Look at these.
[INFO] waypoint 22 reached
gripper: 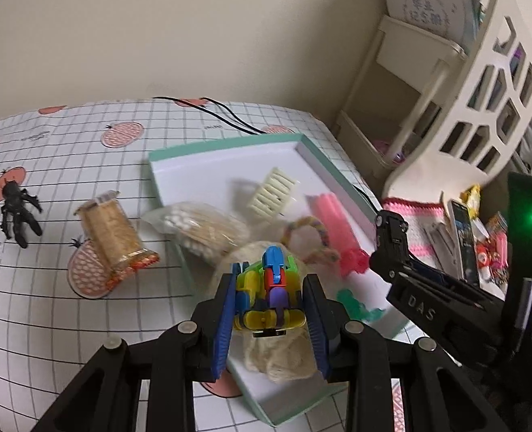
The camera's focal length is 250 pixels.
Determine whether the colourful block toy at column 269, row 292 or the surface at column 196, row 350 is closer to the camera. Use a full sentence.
Between the colourful block toy at column 269, row 292 and the surface at column 196, row 350, the one closer to the camera is the surface at column 196, row 350.
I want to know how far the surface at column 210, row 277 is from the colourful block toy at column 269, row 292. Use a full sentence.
The real-world distance between the surface at column 210, row 277 and the colourful block toy at column 269, row 292 is approximately 117 mm.
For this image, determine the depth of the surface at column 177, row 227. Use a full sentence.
The surface at column 177, row 227 is at a depth of 180 mm.
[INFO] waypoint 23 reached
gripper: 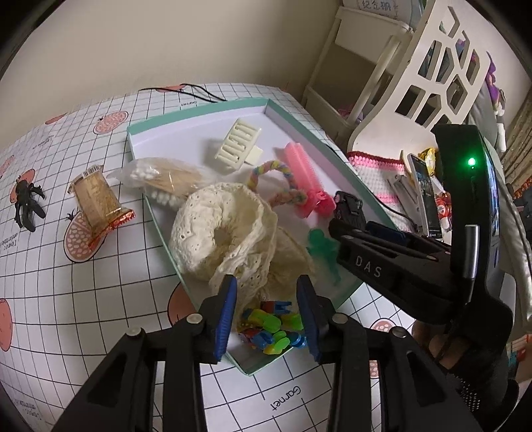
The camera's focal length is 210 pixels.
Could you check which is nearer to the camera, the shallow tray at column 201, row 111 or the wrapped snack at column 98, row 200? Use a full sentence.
From the camera's viewpoint, the closer of the shallow tray at column 201, row 111 and the wrapped snack at column 98, row 200 is the wrapped snack.
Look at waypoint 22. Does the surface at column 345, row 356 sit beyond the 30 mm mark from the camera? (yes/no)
yes
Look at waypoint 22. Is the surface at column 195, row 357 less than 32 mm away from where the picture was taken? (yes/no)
no
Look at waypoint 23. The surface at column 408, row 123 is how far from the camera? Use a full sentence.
Seen from the camera, the surface at column 408, row 123 lies at a depth of 307 mm.
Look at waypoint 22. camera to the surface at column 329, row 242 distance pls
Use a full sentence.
From the lens, the surface at column 329, row 242 is about 258 mm away.
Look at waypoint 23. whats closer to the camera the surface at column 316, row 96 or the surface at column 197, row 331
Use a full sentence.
From the camera's viewpoint, the closer of the surface at column 316, row 96 and the surface at column 197, row 331 is the surface at column 197, row 331.
